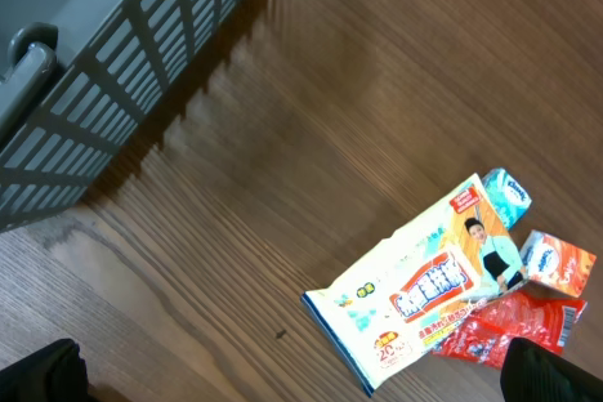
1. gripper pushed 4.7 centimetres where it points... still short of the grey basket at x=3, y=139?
Yes.
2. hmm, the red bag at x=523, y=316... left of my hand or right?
Going by the photo, right.
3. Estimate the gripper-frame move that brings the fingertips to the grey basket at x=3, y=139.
Move the gripper 0.124 metres left, 0.023 metres up and 0.102 metres forward.
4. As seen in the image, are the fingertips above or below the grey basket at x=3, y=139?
In the image, the fingertips are below the grey basket at x=3, y=139.
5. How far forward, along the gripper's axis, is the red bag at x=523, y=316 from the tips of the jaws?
About 0.276 metres.
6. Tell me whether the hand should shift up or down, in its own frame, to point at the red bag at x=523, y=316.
In the gripper's own frame, pointing straight at the red bag at x=523, y=316 requires the gripper to move down.
